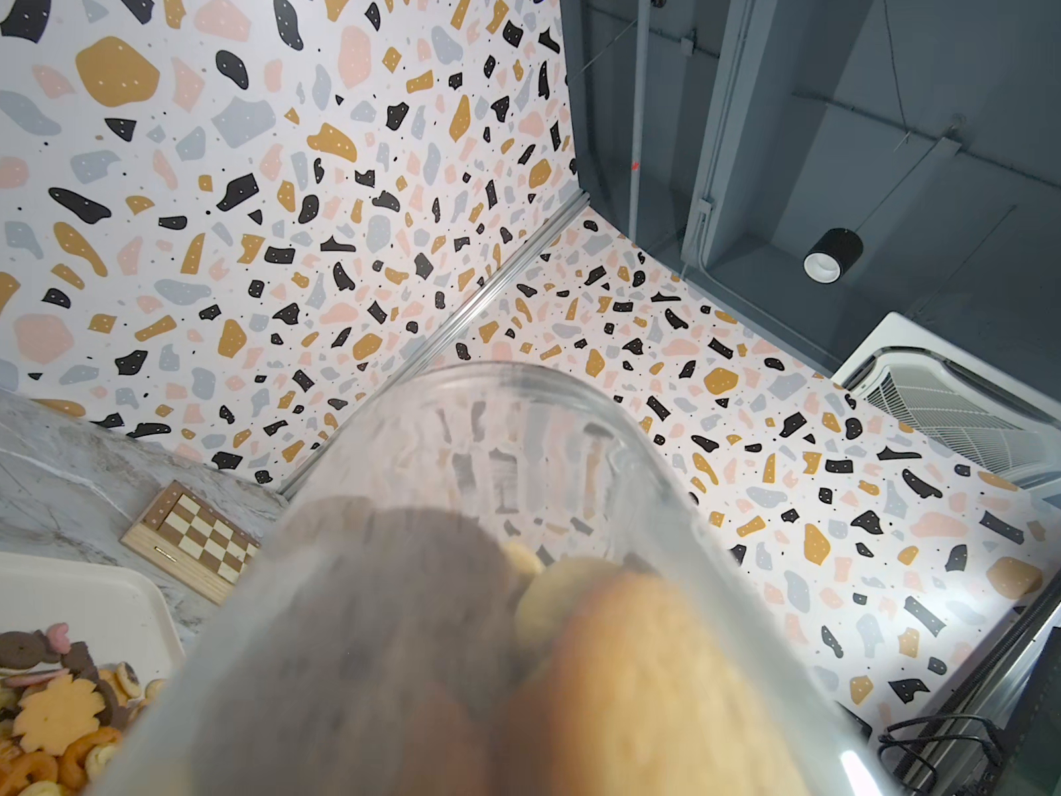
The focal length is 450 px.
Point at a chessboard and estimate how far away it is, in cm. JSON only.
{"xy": [184, 537], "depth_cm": 50.4}
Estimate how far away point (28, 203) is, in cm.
45.6
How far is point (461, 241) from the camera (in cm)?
89.3
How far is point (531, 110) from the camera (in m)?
0.823
